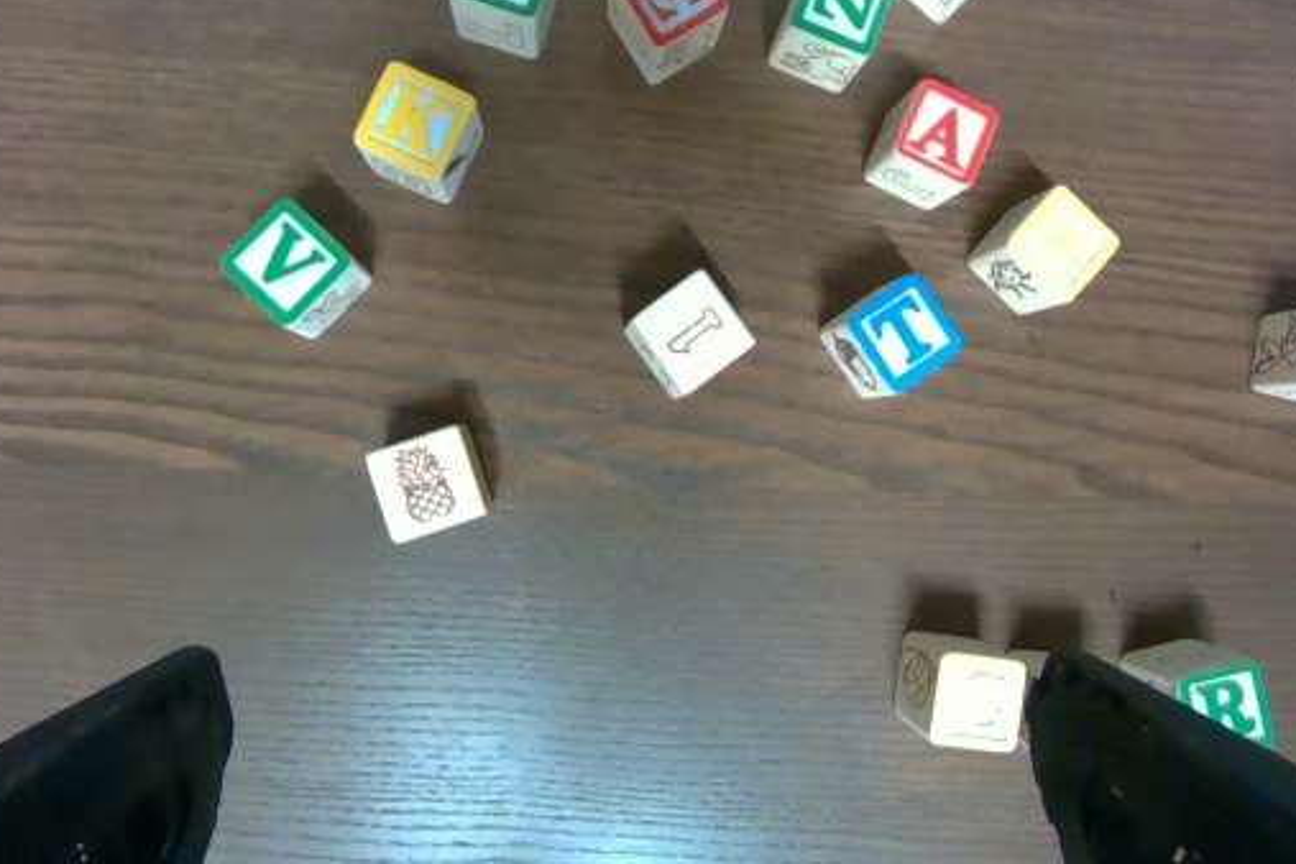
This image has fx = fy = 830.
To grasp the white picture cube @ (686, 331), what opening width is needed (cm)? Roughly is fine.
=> 3cm
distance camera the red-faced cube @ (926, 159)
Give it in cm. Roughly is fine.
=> Depth: 28cm.
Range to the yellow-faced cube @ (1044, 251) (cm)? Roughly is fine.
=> Roughly 28cm.
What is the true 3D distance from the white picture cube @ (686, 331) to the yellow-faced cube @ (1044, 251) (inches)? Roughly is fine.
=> Close to 5in.
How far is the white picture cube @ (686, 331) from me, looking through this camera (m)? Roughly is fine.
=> It's roughly 0.27m from the lens.
